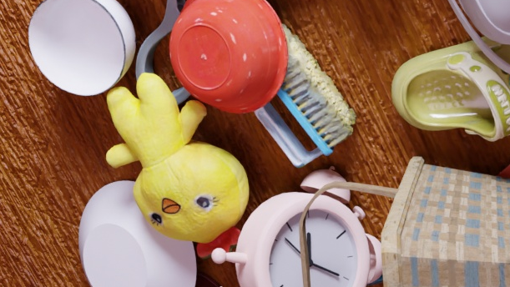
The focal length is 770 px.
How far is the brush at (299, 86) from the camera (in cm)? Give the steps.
Opposite edges: (281, 24), (355, 122)
Real size across the line of sight ≈ 12.1 cm
Apparent size = √((355 - 281)² + (122 - 24)²) = 123 px
Distance = focal length × real size / apparent size = 770 × 12.1 / 123 = 75.7 cm
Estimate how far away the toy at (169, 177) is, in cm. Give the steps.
Opposite edges: (115, 87), (225, 253)
Real size across the line of sight ≈ 20.8 cm
Apparent size = √((225 - 115)² + (253 - 87)²) = 199 px
Distance = focal length × real size / apparent size = 770 × 20.8 / 199 = 80.5 cm
